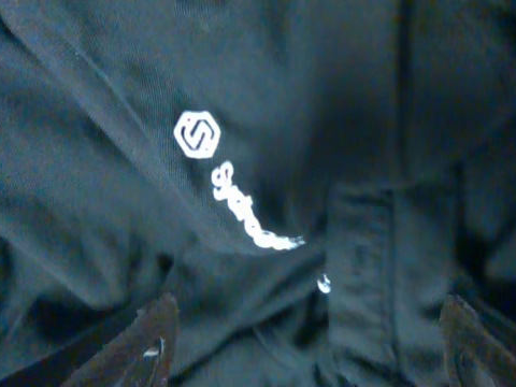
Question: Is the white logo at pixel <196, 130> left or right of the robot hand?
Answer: Left

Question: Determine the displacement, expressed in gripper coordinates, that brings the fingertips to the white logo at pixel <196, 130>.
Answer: 5.3 cm to the left / 3.0 cm up / 8.8 cm forward

